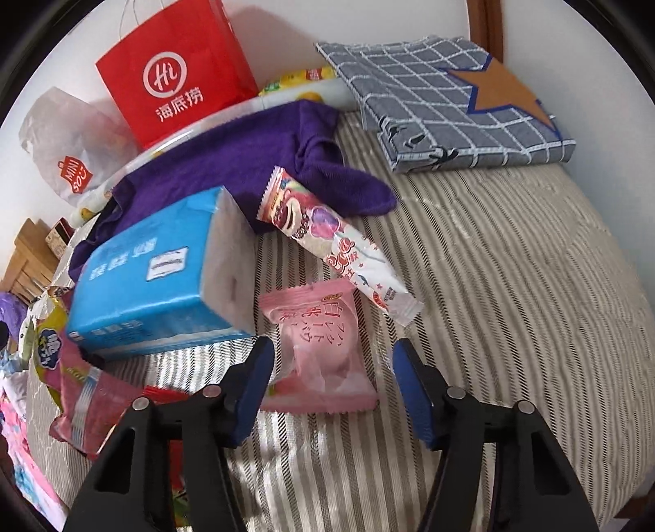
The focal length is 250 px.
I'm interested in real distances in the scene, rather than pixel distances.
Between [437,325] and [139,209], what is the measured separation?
380 millimetres

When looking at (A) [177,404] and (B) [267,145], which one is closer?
(A) [177,404]

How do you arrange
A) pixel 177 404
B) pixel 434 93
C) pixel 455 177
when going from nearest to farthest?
pixel 177 404
pixel 455 177
pixel 434 93

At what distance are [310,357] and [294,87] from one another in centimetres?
34.5

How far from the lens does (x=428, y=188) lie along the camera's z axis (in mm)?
186

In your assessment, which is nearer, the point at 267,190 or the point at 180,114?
the point at 267,190

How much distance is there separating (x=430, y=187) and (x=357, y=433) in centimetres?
18.2

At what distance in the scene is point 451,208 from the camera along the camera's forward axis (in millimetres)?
172

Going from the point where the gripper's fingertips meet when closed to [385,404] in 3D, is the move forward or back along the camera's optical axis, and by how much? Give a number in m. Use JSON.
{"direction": "back", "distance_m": 0.018}

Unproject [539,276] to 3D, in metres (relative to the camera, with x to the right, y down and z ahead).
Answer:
(0.140, -0.001, 0.128)

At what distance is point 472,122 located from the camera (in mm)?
194

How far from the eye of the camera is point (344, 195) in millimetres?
172

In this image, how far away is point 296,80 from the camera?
1.046 ft

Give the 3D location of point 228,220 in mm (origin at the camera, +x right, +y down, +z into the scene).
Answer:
(-62, -35, 139)

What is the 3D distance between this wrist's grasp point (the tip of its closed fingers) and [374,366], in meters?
0.023

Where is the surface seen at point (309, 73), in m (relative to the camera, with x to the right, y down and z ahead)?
(-0.040, -0.355, 0.328)

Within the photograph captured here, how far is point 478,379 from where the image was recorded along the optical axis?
10.7 cm

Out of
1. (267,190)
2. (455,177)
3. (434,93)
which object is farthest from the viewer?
(434,93)

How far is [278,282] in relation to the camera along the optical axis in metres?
0.161

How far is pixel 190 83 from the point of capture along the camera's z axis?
252mm

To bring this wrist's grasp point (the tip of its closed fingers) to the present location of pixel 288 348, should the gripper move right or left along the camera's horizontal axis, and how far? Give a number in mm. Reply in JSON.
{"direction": "left", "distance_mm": 25}

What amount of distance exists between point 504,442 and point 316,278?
134 mm

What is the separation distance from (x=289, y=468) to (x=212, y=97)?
17.74 inches

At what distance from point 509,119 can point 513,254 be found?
18.7 cm

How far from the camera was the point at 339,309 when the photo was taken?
0.125 m

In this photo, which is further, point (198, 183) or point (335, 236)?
point (198, 183)

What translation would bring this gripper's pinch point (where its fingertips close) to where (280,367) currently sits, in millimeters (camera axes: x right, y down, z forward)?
(-29, 11, -2)
